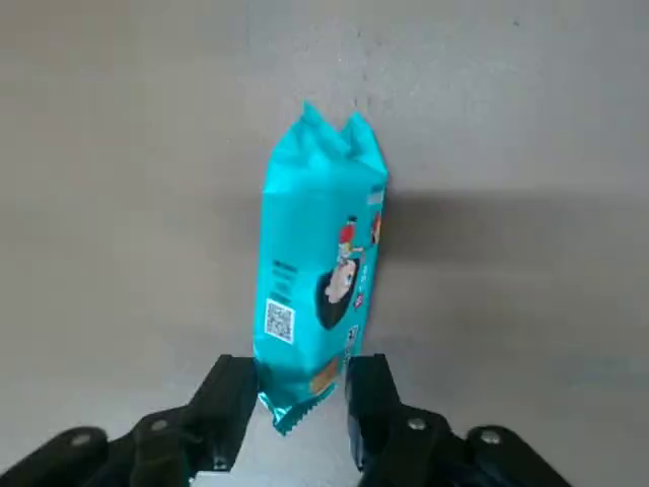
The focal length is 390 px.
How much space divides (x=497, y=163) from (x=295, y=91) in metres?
0.094

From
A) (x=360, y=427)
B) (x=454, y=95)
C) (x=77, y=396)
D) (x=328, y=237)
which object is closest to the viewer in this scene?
(x=360, y=427)

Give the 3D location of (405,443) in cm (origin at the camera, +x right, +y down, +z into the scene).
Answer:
(1.8, 4.5, 9.0)

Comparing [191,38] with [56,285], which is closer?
[191,38]

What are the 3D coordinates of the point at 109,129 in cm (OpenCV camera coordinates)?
(-11.1, -6.0, 19.8)

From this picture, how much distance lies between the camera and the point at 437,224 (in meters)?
0.178

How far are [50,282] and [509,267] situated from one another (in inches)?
9.85

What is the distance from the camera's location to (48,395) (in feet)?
0.816

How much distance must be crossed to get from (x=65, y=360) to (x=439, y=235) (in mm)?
233

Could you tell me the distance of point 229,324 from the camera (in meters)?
0.211

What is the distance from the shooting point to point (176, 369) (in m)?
0.225

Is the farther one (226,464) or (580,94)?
(580,94)

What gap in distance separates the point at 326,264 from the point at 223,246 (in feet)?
0.259

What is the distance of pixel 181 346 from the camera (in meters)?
0.220

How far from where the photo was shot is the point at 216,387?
0.384 ft

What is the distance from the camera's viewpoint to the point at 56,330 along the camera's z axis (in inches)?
9.25

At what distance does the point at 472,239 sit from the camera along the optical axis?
17.7 cm
